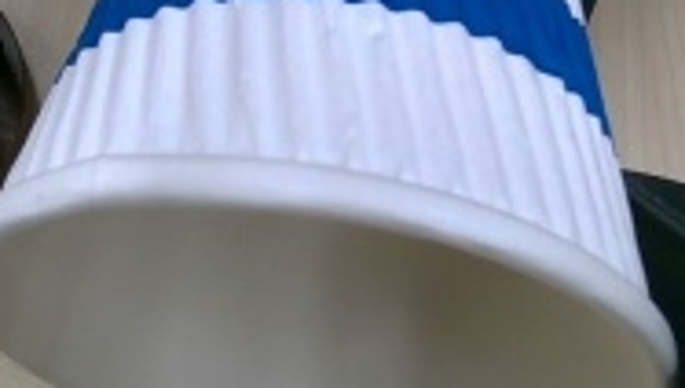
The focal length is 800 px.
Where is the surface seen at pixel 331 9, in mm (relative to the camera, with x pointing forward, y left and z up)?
(66, 1, 15)

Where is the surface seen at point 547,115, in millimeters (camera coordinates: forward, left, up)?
(71, -17, 7)

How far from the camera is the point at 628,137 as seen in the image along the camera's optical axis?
0.252 metres

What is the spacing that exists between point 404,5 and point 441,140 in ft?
0.045

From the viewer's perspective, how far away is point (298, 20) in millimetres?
65

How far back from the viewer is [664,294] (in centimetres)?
7.9

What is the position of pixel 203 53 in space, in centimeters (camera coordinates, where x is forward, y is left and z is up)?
(6.5, 1.2, 1.2)

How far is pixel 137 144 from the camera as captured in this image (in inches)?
2.43

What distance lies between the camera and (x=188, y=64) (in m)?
0.064

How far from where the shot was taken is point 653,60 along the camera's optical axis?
266 millimetres

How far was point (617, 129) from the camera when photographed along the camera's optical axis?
25.3cm

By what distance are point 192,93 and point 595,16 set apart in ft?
0.763

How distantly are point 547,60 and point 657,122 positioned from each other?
0.197 m

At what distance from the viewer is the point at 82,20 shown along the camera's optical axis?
0.235 meters

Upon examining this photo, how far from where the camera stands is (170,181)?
0.059 meters
